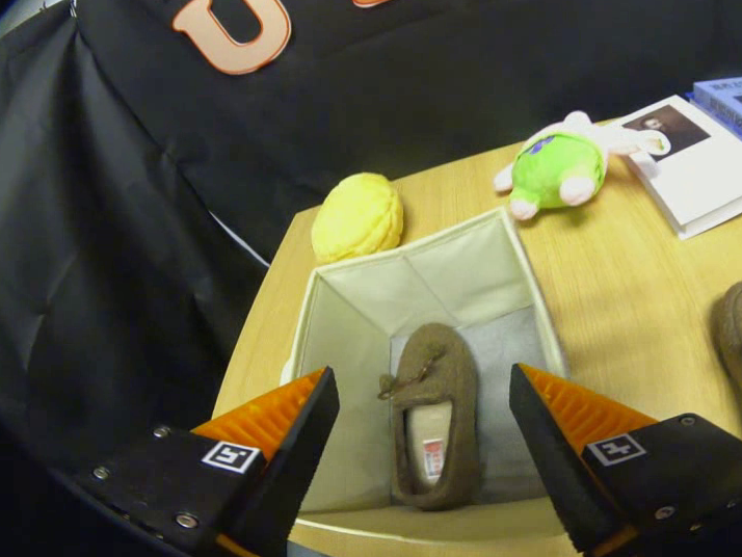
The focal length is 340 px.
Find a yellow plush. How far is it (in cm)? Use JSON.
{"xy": [359, 217], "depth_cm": 49.0}
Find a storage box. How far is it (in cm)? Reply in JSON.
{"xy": [456, 280], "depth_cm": 30.9}
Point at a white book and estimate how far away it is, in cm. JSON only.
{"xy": [710, 179], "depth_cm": 30.6}
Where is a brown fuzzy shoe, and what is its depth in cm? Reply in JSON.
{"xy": [433, 383], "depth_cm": 31.9}
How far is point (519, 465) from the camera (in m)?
0.229
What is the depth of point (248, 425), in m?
0.087
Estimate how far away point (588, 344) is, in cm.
30.0
